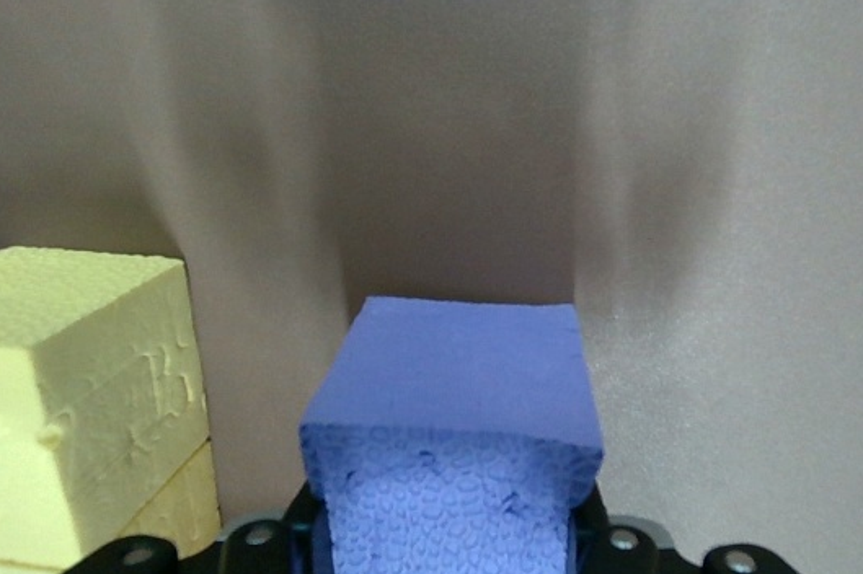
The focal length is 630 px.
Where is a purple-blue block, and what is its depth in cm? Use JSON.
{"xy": [452, 449], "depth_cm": 12.2}
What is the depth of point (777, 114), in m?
0.15
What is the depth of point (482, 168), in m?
0.17
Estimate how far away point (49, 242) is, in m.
0.19
